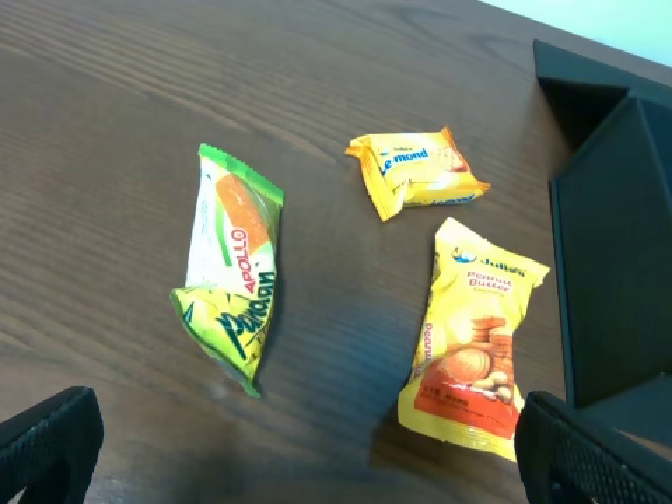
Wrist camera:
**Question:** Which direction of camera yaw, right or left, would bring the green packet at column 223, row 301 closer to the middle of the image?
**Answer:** left

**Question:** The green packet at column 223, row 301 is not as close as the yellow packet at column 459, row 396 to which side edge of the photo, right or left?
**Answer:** right

